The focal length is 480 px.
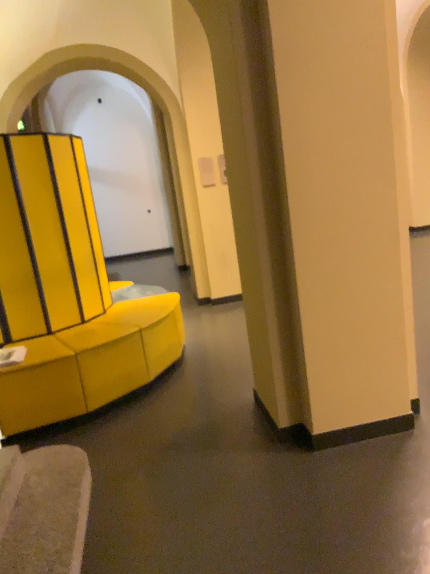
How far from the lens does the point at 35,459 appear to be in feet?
8.11

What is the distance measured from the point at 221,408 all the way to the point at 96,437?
0.79 metres

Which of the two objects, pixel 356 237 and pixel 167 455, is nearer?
pixel 356 237

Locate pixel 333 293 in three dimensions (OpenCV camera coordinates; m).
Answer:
(0.59, 0.06, 2.36)

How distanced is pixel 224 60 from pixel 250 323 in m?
1.44

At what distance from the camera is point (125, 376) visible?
336cm

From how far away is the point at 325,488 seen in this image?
217cm

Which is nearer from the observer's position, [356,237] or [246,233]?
[356,237]

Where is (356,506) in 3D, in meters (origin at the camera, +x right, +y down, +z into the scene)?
(0.60, 0.95, 2.04)

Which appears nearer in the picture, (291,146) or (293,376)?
(291,146)

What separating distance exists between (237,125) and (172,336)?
6.19ft

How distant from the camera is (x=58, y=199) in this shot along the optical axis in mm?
3580

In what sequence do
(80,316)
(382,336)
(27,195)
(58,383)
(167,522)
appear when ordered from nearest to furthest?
(167,522), (382,336), (58,383), (27,195), (80,316)

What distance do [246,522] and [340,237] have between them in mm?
1341

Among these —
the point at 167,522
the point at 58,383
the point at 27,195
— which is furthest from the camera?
the point at 27,195

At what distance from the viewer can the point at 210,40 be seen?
2.39 metres

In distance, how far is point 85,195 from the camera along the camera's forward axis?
387cm

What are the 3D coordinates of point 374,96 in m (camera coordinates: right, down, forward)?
(0.74, -0.85, 2.22)

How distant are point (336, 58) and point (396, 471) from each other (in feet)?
6.22

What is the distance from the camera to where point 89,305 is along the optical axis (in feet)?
12.6

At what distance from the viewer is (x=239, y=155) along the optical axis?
241 centimetres

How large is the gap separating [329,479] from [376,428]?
0.46 meters

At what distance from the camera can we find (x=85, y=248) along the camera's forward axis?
3.83m
